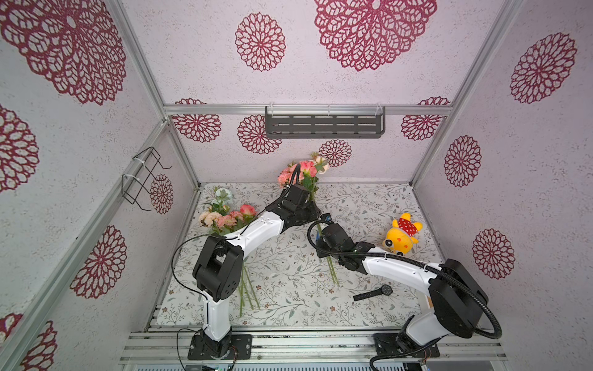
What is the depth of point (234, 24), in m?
0.740
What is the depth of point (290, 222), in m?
0.688
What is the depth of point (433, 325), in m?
0.547
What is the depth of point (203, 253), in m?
0.518
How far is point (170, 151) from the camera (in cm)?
104.9
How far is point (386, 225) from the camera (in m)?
1.063
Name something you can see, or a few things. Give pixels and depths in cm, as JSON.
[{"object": "black wristwatch", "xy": [386, 289], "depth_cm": 87.3}]
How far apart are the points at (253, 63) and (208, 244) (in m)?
0.679
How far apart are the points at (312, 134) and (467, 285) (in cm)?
72.2
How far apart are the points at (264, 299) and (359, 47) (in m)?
0.959
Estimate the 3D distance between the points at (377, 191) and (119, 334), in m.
1.202
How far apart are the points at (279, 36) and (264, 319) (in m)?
0.970
